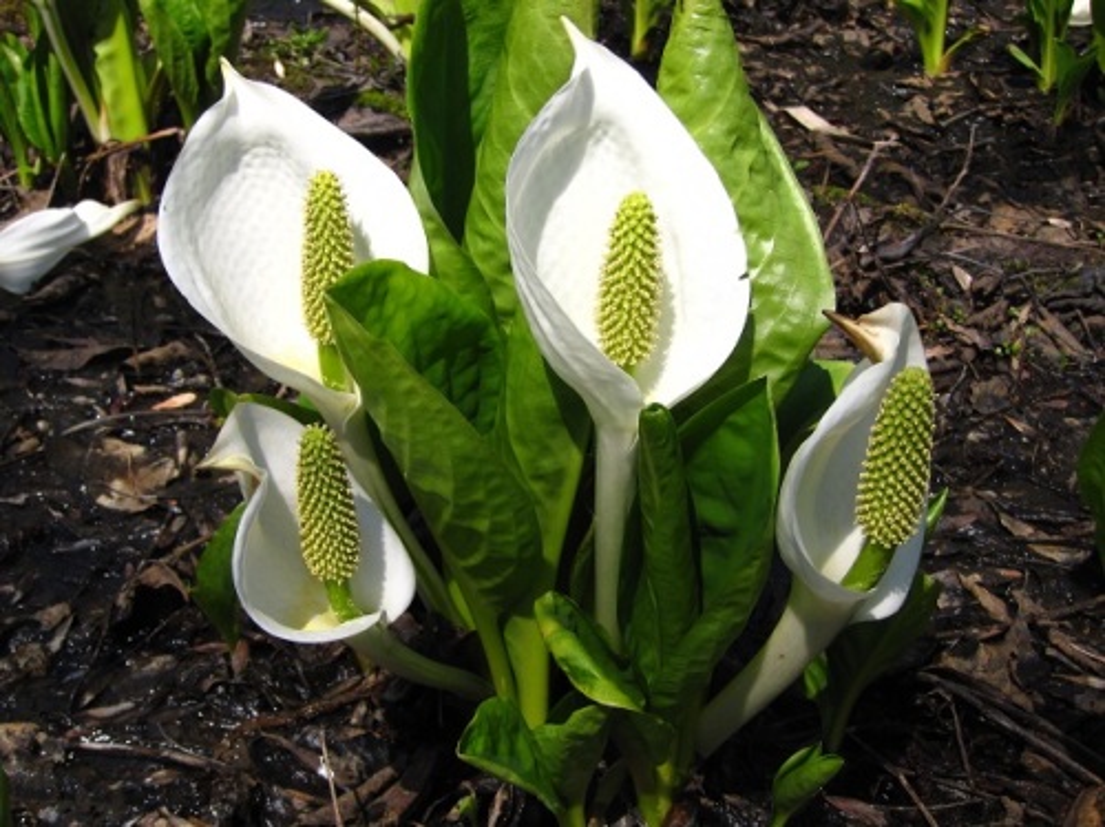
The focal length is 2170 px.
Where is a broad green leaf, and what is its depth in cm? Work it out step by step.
Position in the image: (725, 529)
Opposite edges: (697, 697), (750, 383)
Size in the image = sqrt((750 - 697)**2 + (697 - 383)**2) = 318 px
Real size ~ 11.2 cm
Distance from the camera = focal length * real size / size in the image = 2170 * 11.2 / 318 = 76.4 cm
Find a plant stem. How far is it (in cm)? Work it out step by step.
Position in the image: (611, 520)
Opposite edges: (611, 644), (615, 430)
Size in the image = sqrt((615 - 611)**2 + (644 - 430)**2) = 214 px
Real size ~ 7.6 cm
Distance from the camera = focal length * real size / size in the image = 2170 * 7.6 / 214 = 77.1 cm
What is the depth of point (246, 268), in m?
0.81
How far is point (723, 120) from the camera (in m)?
0.78
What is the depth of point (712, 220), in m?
0.75
